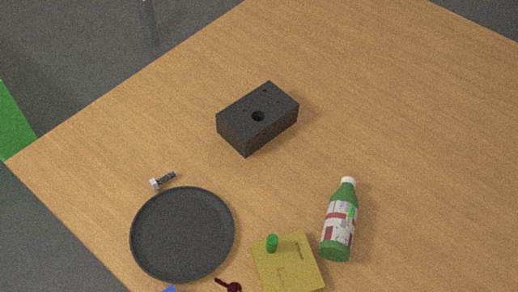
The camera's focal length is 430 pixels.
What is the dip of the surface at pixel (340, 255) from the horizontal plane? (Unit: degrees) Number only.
90
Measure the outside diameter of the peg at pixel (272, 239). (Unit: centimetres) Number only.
2.1
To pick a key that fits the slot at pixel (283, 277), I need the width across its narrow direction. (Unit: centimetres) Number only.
1.4
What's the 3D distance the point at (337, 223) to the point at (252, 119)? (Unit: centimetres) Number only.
28.9
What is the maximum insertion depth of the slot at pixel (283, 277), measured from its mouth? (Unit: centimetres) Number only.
0.3
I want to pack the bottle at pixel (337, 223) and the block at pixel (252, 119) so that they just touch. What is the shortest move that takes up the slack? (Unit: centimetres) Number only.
18.3
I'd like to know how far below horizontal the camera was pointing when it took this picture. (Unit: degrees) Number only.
54
